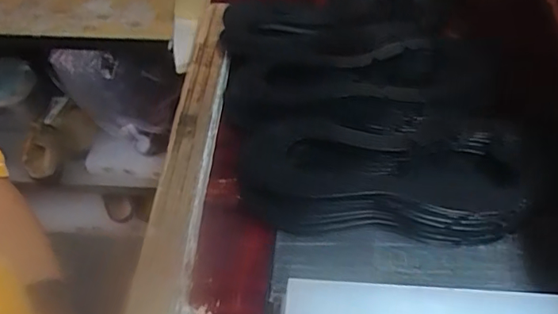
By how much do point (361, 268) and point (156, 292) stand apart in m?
0.150

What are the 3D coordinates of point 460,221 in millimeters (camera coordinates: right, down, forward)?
(130, 46, 384)

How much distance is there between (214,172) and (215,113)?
0.055 meters

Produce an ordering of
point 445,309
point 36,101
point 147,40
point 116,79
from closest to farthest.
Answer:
point 445,309 < point 147,40 < point 116,79 < point 36,101

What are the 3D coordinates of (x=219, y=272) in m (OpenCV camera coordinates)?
(-0.046, 0.088, 0.407)

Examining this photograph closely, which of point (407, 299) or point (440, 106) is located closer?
point (407, 299)

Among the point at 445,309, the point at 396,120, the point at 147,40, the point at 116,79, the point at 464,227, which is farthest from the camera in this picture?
the point at 116,79

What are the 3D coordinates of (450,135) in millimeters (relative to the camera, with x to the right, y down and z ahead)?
(136, -17, 424)

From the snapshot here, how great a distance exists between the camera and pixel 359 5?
0.582 metres

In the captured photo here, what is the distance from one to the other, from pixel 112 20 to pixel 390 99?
0.687 meters

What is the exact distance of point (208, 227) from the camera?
1.420 feet

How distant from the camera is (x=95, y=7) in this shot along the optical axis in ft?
3.343

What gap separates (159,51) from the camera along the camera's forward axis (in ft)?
3.154

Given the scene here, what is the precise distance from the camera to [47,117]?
48.89 inches

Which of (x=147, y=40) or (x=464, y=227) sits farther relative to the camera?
(x=147, y=40)

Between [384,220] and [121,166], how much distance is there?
100.3 centimetres

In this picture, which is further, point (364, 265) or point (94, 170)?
point (94, 170)

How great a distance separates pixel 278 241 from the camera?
0.413 m

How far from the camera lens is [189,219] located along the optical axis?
415mm

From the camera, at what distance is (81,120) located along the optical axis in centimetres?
128.4

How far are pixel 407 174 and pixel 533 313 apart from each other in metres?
0.135

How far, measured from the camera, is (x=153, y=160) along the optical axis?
4.169ft

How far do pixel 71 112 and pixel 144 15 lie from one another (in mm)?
437
